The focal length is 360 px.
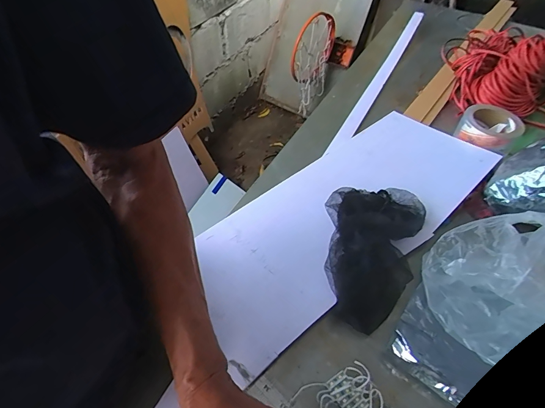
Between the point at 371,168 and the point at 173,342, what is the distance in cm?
46.7

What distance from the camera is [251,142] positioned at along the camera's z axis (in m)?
1.830

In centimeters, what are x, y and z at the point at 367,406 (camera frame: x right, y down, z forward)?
(10.0, 21.4, 37.6)

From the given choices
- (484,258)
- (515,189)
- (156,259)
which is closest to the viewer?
(156,259)

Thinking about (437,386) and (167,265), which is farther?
(437,386)

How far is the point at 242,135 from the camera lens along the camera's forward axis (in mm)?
1866

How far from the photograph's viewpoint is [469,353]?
379 millimetres

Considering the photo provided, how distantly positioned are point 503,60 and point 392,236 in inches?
20.50

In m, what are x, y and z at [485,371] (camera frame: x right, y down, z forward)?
(0.218, 0.171, 0.364)

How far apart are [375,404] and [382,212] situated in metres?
0.237

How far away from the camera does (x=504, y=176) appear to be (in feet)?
1.850

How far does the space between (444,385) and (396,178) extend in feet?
1.457

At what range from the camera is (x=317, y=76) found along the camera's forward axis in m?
1.719

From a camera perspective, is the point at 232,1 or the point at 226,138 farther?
the point at 226,138

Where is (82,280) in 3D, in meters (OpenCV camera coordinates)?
(-0.136, 0.054, 0.253)

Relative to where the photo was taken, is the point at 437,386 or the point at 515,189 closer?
the point at 437,386

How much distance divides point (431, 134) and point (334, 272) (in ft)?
1.296

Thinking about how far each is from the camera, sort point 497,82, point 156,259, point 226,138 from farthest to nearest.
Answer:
point 226,138 → point 497,82 → point 156,259

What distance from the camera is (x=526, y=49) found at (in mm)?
797

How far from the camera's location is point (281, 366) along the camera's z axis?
1.317 ft

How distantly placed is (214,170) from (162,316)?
131.6cm

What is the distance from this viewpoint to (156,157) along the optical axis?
333mm

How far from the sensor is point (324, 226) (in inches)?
19.75
